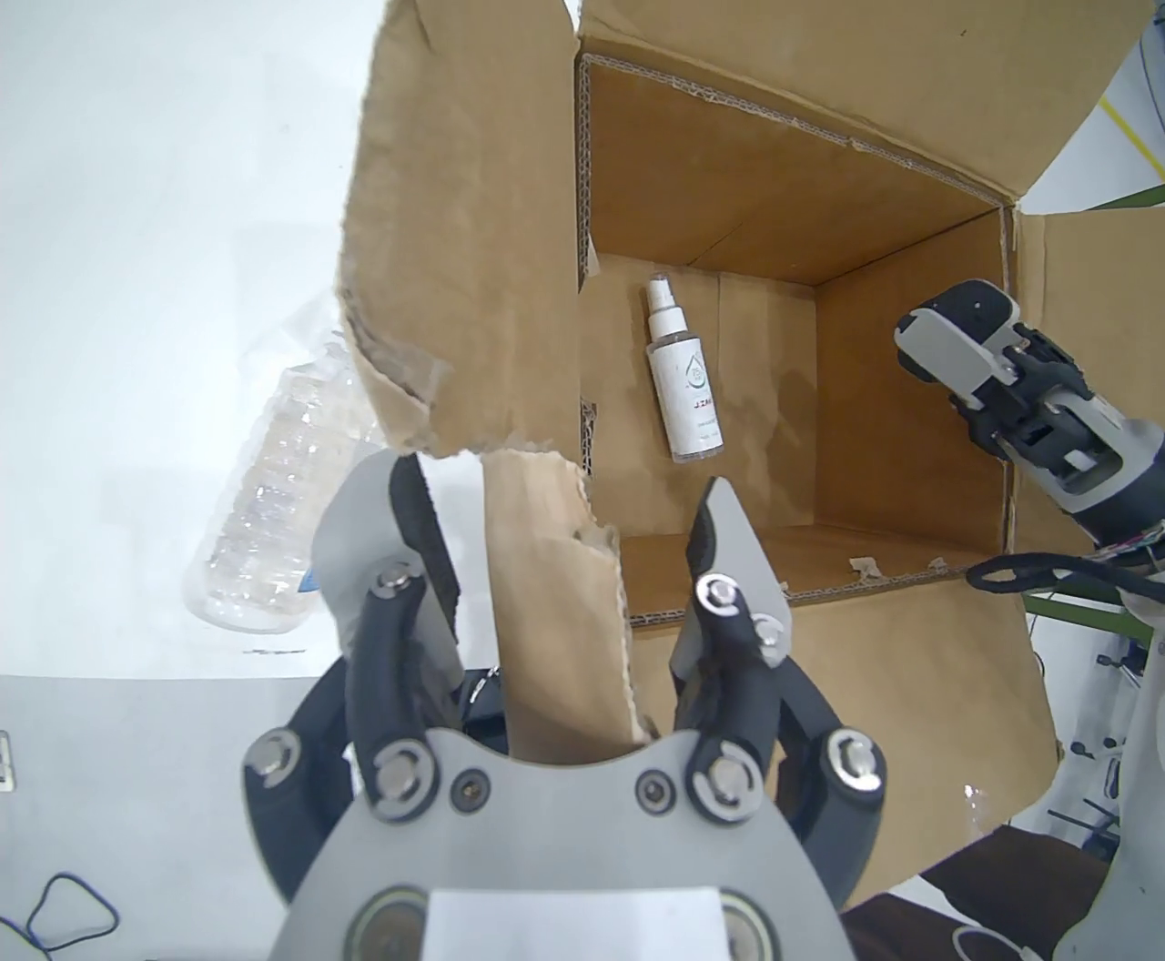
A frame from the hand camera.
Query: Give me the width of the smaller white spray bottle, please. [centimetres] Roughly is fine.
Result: around 4 cm
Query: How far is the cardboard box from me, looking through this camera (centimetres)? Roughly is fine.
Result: around 24 cm
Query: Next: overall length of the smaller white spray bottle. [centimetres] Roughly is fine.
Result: around 15 cm
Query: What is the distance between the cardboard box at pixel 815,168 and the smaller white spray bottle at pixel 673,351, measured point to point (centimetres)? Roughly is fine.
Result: around 14 cm
